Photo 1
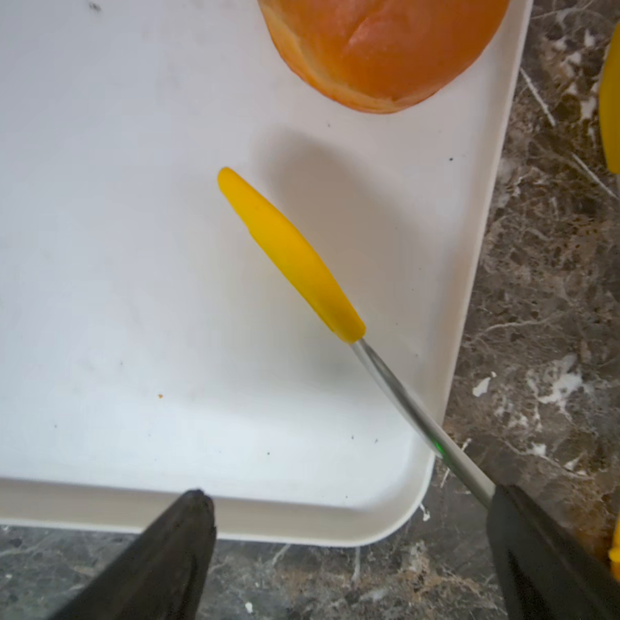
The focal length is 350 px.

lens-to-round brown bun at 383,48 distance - 11.3 cm
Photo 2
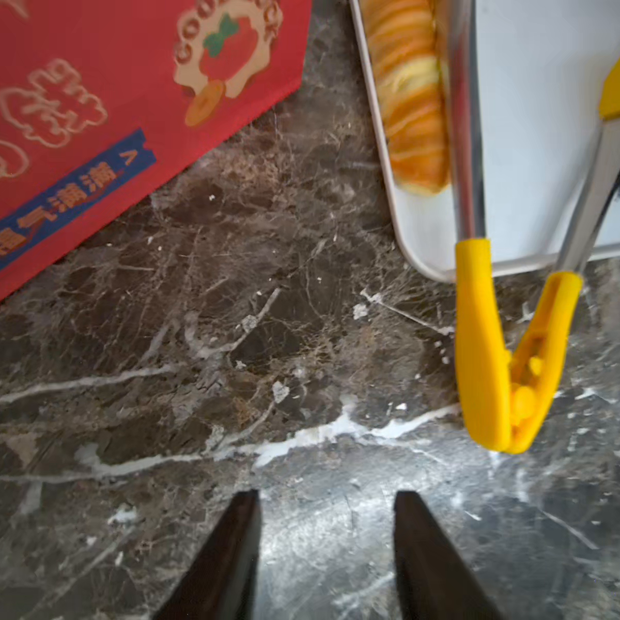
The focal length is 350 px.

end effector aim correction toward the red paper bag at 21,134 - Left by 10.1 cm; up by 8.5 cm
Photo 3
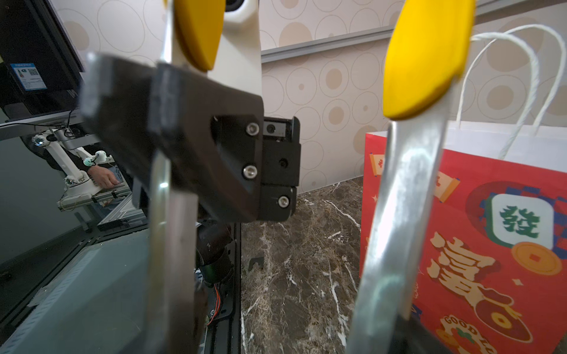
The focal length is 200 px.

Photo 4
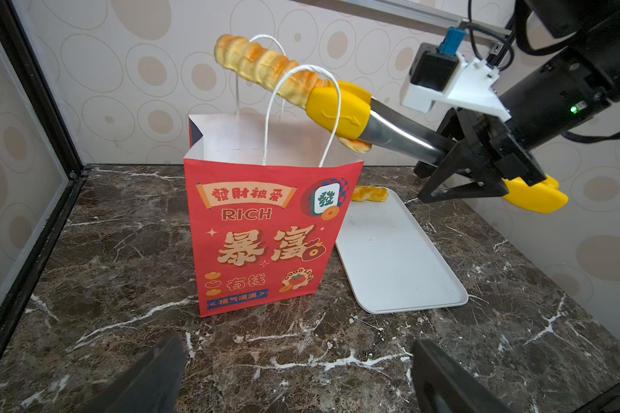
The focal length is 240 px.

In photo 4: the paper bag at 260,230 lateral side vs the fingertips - Left
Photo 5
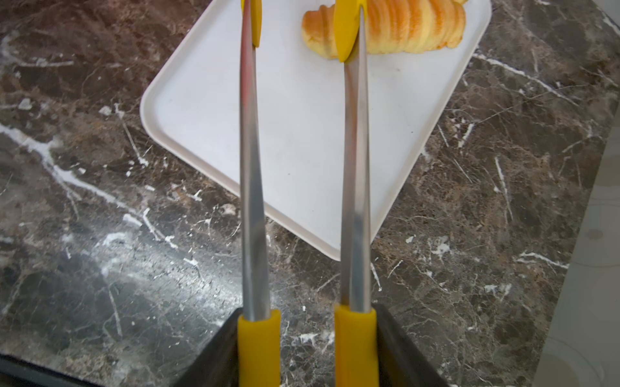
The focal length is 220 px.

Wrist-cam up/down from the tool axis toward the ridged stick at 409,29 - Up
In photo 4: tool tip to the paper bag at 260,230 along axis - 21.2 cm
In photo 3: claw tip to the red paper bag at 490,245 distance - 22.1 cm
